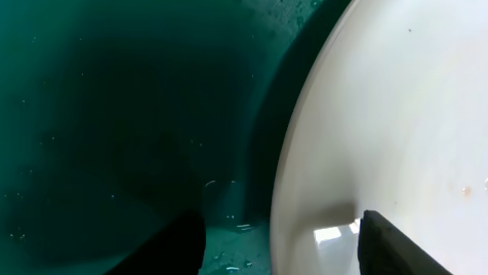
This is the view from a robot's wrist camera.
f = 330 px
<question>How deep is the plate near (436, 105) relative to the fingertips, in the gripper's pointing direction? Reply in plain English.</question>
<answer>The forward offset of the plate near (436, 105) from the gripper's fingertips along the gripper's axis is 1.9 centimetres.</answer>
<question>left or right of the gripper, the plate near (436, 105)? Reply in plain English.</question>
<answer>Horizontally, the plate near (436, 105) is offset from the gripper to the right.</answer>
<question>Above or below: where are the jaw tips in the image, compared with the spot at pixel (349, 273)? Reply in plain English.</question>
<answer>In the image, the jaw tips are above the spot at pixel (349, 273).</answer>
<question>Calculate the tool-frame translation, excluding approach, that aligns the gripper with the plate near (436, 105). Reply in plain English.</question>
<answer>In the gripper frame, pointing the fingers straight at the plate near (436, 105) calls for a shift of 4.7 centimetres right and 2.9 centimetres up.</answer>
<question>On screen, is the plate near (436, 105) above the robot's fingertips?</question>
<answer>Yes.</answer>
